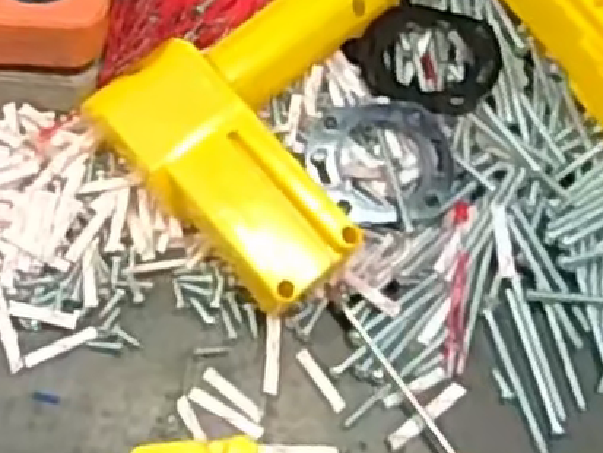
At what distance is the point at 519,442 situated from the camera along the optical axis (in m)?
0.409

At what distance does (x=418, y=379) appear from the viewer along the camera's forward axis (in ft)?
1.342

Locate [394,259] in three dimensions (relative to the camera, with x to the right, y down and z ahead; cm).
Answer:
(3.5, 1.2, 41.3)

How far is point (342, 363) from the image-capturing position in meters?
0.404

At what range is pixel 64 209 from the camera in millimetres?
396

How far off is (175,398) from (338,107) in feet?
0.444

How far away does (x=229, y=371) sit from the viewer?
1.298 feet

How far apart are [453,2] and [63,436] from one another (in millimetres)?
251

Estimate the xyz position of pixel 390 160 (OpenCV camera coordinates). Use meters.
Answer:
(0.035, -0.028, 0.422)

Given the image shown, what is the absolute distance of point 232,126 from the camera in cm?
39.0

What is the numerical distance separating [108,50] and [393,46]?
0.410ft

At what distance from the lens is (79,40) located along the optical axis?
36.3cm

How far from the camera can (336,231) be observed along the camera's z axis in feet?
1.267

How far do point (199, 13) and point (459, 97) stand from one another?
11.6cm

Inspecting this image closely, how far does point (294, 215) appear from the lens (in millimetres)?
386

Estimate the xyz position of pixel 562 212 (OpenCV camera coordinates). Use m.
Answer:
(0.105, -0.007, 0.441)
